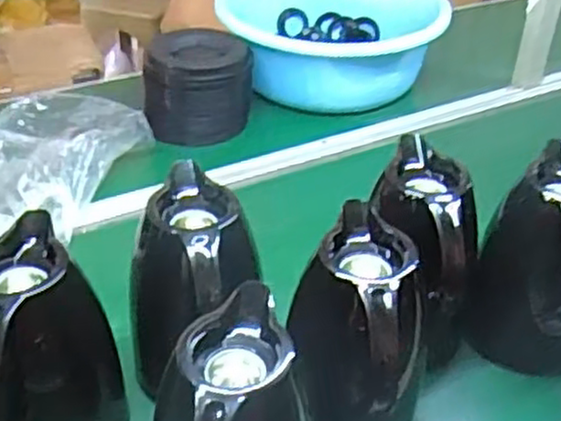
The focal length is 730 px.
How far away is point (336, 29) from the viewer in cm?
137.2

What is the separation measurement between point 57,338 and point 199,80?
0.572m

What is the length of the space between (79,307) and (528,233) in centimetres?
43.4

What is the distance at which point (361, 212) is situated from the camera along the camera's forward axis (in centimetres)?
62.4

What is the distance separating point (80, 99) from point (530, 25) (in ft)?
2.409

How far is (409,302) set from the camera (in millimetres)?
588

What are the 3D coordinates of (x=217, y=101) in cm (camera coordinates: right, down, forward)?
(-9.4, -16.3, 109.5)

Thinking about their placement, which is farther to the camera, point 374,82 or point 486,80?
point 486,80

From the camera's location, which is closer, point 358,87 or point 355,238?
point 355,238

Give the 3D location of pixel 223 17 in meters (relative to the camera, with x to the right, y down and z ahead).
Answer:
(-0.090, -0.307, 1.175)

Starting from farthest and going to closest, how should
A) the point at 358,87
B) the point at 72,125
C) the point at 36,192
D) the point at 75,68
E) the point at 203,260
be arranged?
the point at 75,68
the point at 358,87
the point at 72,125
the point at 36,192
the point at 203,260

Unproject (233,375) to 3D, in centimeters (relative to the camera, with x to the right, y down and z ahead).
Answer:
(-3.2, 11.4, 50.4)

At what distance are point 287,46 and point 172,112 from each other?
0.198m

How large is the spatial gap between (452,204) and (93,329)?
32.5 cm

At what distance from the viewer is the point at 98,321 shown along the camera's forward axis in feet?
2.026

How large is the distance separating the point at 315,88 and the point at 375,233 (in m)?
0.561

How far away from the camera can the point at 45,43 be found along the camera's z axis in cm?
157.1

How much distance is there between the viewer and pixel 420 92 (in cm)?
140.9

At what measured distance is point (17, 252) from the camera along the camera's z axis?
586 millimetres

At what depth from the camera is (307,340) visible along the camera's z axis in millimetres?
616

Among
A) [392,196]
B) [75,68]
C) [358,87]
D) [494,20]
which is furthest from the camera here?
[75,68]

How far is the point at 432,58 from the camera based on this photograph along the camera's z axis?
1.381 meters

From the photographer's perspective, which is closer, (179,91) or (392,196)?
(392,196)
